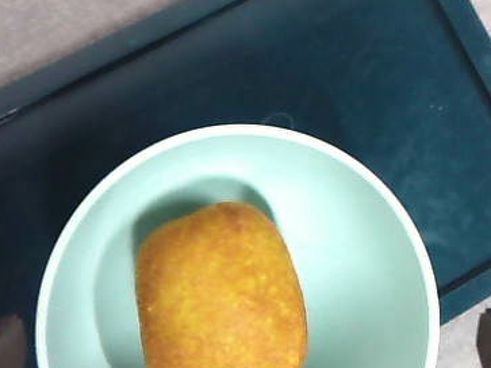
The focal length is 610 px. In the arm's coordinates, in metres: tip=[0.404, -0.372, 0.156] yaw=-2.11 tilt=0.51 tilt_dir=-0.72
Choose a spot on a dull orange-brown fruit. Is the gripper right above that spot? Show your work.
Dull orange-brown fruit: at (219, 310)
Spot straight below the gripper: (233, 308)
Offset right in the picture ≈ -0.004 m
Offset up in the picture ≈ 0.000 m
Picture right, in the arm's axes = (cos(yaw), sin(yaw)) = (cos(-2.11), sin(-2.11)) = (-0.513, -0.858)
Picture up, in the arm's axes = (-sin(yaw), cos(yaw)) = (0.858, -0.513)
Move = offset right × picture right + offset up × picture up = -0.004 × (-0.513, -0.858) + 0.000 × (0.858, -0.513) = (0.002, 0.003) m
New position = tip + move = (0.404, -0.372) + (0.002, 0.003) = (0.406, -0.369) m
Length of the move = √(0.002² + 0.003²) = 0.004 m
Lined up (within 0.02 m)? 0.004 < 0.02, so yes
